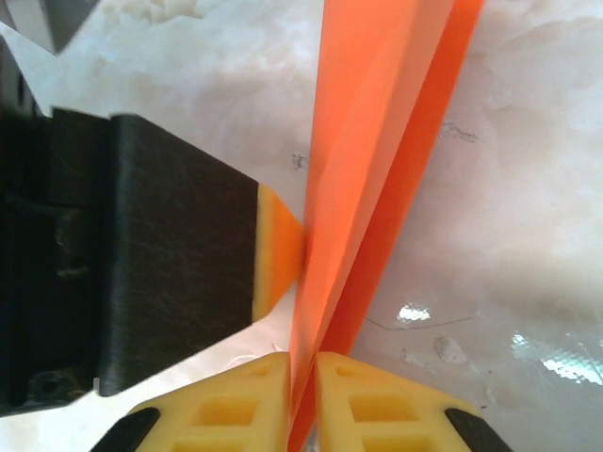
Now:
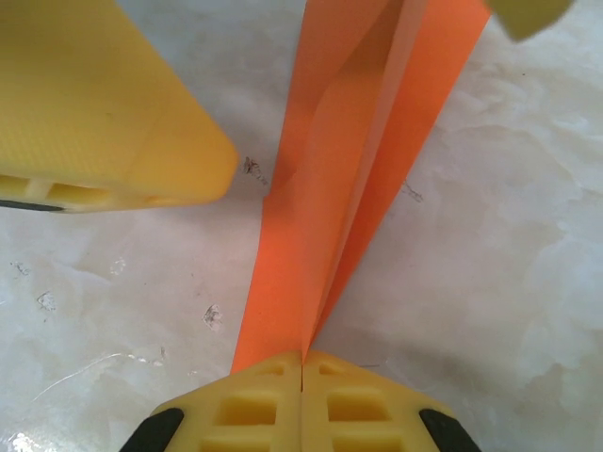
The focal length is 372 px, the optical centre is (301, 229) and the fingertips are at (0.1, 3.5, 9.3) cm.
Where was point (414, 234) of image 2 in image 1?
[476, 177]
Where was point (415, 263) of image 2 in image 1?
[485, 208]
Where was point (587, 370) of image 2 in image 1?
out of view
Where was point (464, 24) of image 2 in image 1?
out of view
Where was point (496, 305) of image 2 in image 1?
[587, 227]
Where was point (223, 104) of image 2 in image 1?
[255, 113]
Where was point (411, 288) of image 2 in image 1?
[486, 235]
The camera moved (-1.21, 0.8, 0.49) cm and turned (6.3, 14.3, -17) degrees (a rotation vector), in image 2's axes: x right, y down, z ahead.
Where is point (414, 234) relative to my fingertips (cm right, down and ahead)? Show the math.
In image 1: (476, 177)
Lens distortion: small
Corrected for the turn = (476, 177) rotated by (-6.3, -14.3, 17) degrees = (374, 256)
Parallax in x = 374 - 414 = -40 px
Pixels from centre = 374 - 301 = 73 px
Depth = (focal length * move right - pixels from centre * move ahead) / parallax = (372 * (-1.21) - 73 * 0.49) / (-40) = (-450.12 - 35.77) / (-40) = -485.89 / (-40) = 12.1 cm
Right of the camera = (x - centre x) * depth / focal length = (414 - 301) * 12.1 / 372 = 3.7 cm
Down from the camera = (y - centre y) * depth / focal length = (234 - 229) * 12.1 / 372 = 0.2 cm
Offset = (right, down, depth) - fingertips = (3.7, 0.2, 12.1) - (0.1, 3.5, 9.3) = (3.6, -3.3, 2.8) cm
Would closing now pinch that exact spot? no
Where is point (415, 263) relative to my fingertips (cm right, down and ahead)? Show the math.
In image 1: (485, 208)
Lens distortion: small
Corrected for the turn = (485, 208) rotated by (-6.3, -14.3, 17) degrees = (375, 286)
Parallax in x = 375 - 415 = -40 px
Pixels from centre = 375 - 301 = 74 px
Depth = (focal length * move right - pixels from centre * move ahead) / parallax = (372 * (-1.21) - 74 * 0.49) / (-40) = (-450.12 - 36.26) / (-40) = -486.38 / (-40) = 12.2 cm
Right of the camera = (x - centre x) * depth / focal length = (415 - 301) * 12.2 / 372 = 3.7 cm
Down from the camera = (y - centre y) * depth / focal length = (263 - 229) * 12.2 / 372 = 1.1 cm
Offset = (right, down, depth) - fingertips = (3.7, 1.1, 12.2) - (0.1, 3.5, 9.3) = (3.6, -2.4, 2.9) cm
Would closing now pinch that exact spot? no
